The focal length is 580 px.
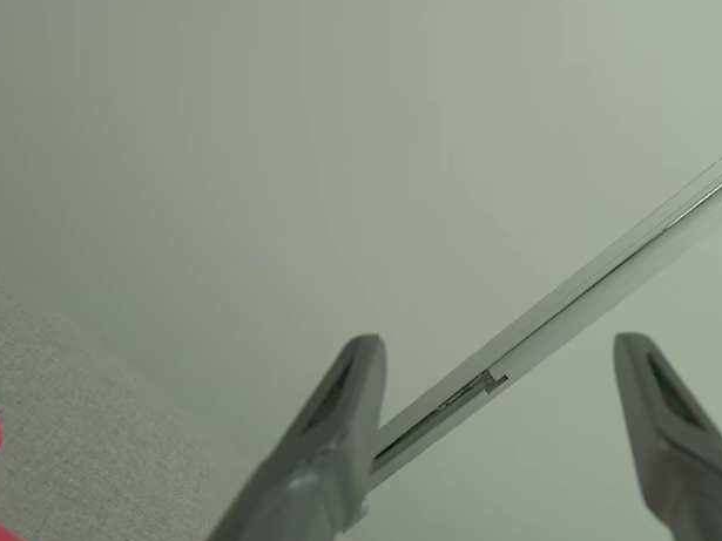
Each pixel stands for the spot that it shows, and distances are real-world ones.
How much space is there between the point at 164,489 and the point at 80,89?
48.0cm

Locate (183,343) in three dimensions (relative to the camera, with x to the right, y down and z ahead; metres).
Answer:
(-0.206, 0.089, 0.758)

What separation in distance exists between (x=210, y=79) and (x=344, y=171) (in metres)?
0.162

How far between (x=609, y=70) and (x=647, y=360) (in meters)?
0.647

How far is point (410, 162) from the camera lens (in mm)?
681

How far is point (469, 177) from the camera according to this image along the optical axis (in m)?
0.680

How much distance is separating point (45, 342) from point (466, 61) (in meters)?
0.478

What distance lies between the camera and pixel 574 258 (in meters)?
0.697

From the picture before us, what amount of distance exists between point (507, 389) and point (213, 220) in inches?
16.26

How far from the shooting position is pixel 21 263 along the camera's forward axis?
74.1cm

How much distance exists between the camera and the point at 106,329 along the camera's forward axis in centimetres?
75.6

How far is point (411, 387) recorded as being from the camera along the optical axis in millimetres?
758

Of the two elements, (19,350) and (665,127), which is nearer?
(19,350)

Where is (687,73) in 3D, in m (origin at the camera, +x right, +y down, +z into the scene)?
(0.377, -0.237, 0.625)

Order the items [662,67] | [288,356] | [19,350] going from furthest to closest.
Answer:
[288,356] > [662,67] > [19,350]

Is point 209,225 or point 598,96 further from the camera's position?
point 209,225

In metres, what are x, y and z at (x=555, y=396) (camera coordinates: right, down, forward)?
(0.259, 0.171, 0.745)

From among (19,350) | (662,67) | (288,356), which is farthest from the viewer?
(288,356)

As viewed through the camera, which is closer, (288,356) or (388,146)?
(388,146)

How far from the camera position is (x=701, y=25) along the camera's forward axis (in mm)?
610

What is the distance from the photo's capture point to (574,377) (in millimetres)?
736

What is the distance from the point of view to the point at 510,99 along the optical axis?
65.3 cm

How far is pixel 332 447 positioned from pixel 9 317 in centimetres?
36.3
